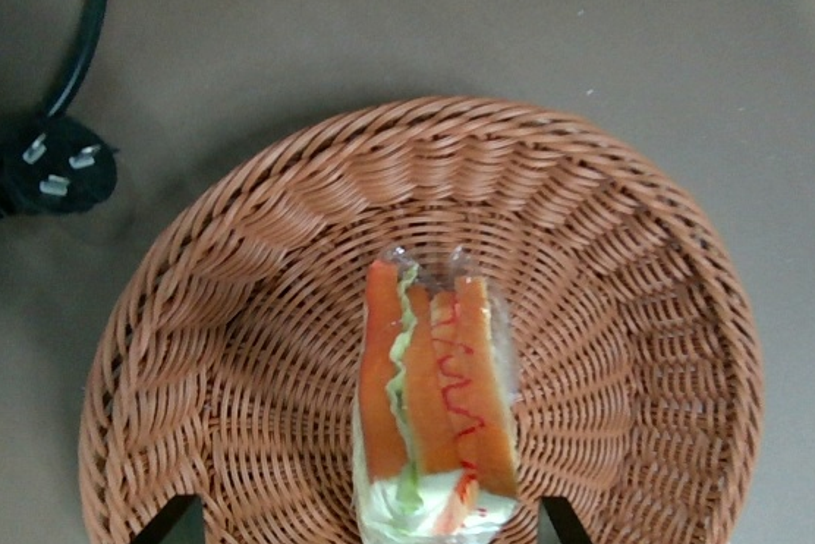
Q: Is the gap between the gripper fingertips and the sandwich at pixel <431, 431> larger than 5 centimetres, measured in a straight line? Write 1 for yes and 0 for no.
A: 0
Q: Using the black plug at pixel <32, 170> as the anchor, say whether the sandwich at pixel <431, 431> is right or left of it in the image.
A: right
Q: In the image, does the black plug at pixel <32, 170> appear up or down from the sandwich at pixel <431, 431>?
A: up
